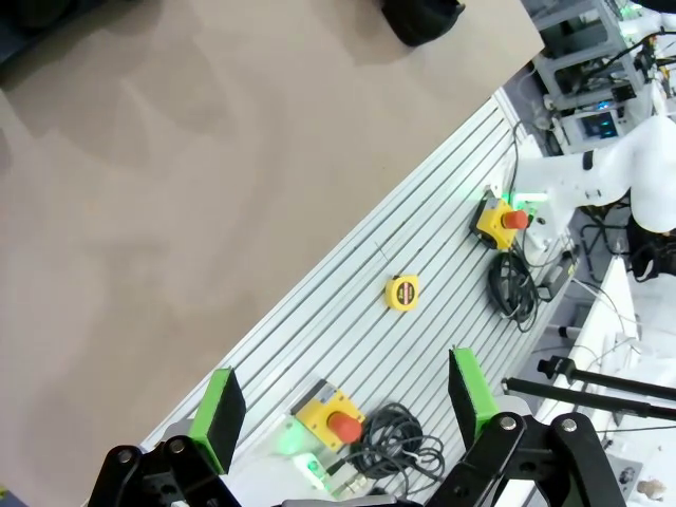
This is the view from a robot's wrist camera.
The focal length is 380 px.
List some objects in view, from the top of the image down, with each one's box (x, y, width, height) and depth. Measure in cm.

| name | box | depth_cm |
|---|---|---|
| black object | [612, 84, 24, 20] | 180.2 |
| black object | [580, 112, 38, 27] | 212.1 |
| black object | [582, 151, 12, 20] | 63.2 |
| black object | [625, 215, 51, 68] | 208.3 |
| black object | [487, 249, 53, 84] | 77.2 |
| black object | [538, 250, 40, 52] | 87.1 |
| yellow tape measure | [386, 276, 33, 36] | 63.7 |
| black object | [538, 355, 138, 46] | 81.6 |
| black object | [504, 378, 172, 42] | 43.3 |
| black object | [345, 402, 101, 95] | 63.9 |

